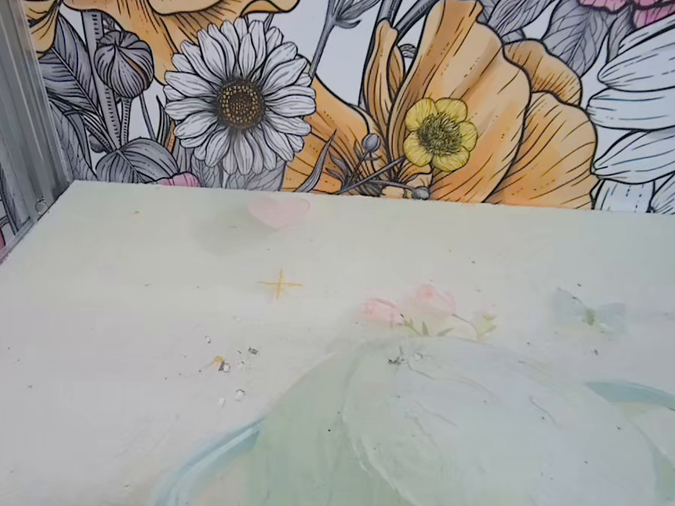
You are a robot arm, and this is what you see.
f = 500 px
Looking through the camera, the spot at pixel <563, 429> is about 26.1 cm away.
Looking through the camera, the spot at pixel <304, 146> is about 45.5 cm away.
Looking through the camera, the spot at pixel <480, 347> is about 30.4 cm away.
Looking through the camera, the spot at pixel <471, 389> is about 27.7 cm away.
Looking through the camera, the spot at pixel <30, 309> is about 30.0 cm away.
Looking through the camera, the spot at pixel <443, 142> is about 45.1 cm away.
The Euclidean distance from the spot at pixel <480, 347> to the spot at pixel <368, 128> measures 21.4 cm.
